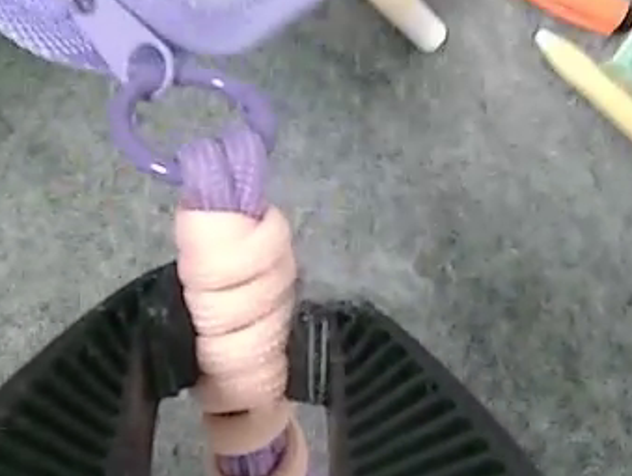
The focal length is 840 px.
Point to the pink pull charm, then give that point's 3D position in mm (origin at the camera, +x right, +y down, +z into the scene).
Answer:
(233,252), at (-12, 2, 118)

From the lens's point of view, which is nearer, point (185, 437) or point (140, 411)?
point (140, 411)

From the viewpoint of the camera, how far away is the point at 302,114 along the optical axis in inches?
11.01

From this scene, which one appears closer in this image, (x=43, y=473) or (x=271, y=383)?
(x=43, y=473)

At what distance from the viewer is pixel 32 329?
0.853ft

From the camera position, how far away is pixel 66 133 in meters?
0.263

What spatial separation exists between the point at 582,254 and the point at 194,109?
0.144 metres

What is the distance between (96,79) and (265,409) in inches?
6.60

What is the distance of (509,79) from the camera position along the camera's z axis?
296 mm

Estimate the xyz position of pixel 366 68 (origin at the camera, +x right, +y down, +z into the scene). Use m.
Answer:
(0.017, -0.058, 0.285)

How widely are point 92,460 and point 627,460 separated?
0.248 metres

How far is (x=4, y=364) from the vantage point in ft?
0.847

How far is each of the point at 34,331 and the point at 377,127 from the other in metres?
0.128

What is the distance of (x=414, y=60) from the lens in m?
0.289

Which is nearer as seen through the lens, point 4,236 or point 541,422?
point 4,236

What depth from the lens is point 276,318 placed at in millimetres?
124

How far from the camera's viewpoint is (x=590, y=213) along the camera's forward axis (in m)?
0.300

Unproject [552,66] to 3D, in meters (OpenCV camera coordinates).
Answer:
(0.085, -0.061, 0.297)
